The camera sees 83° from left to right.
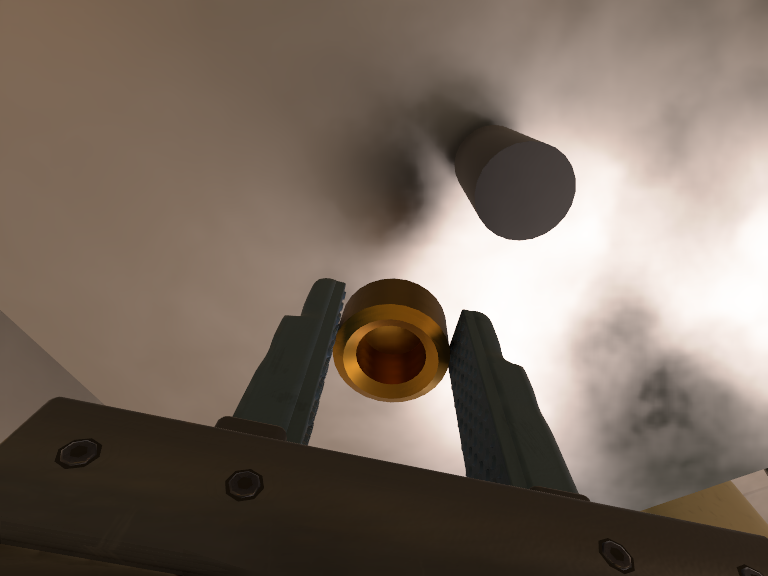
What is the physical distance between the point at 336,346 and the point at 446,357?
37mm

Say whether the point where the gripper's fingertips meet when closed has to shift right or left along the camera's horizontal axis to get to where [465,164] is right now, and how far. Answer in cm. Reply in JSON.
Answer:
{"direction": "right", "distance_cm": 2.6}

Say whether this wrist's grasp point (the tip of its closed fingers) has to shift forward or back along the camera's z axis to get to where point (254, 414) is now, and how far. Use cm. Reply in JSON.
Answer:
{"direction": "back", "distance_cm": 6.9}

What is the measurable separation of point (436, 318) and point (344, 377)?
0.038m

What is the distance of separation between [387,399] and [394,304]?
1.46 inches

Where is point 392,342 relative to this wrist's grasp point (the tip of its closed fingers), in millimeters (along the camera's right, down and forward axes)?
(-2, 10, 15)

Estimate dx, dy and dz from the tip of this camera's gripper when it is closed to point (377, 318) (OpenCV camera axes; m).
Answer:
(-0.007, -0.001, -0.013)

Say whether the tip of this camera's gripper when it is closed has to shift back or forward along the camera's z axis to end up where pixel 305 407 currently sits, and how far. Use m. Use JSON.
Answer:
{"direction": "back", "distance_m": 0.063}

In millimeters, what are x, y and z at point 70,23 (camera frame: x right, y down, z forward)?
(-128, -108, 177)

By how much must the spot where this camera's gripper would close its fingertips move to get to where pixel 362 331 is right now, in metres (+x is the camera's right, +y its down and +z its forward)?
(-0.012, 0.003, -0.010)

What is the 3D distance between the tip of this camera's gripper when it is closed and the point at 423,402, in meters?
0.116

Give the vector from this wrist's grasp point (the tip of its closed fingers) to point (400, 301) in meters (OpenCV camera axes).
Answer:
(0.000, -0.007, -0.011)

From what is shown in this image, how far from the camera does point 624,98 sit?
0.593 feet

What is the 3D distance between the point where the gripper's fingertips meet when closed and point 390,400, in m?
0.029

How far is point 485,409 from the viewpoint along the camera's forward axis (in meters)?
0.104

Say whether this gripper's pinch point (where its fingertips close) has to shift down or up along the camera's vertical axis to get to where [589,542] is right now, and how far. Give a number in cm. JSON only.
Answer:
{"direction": "down", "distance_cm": 2.4}

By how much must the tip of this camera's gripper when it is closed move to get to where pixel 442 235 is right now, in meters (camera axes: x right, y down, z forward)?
(0.023, -0.036, 0.057)

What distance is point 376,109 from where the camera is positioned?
0.611 ft

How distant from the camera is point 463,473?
0.902ft

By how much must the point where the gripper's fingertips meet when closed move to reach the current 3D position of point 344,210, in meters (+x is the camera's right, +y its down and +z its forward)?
(-0.024, -0.048, 0.053)
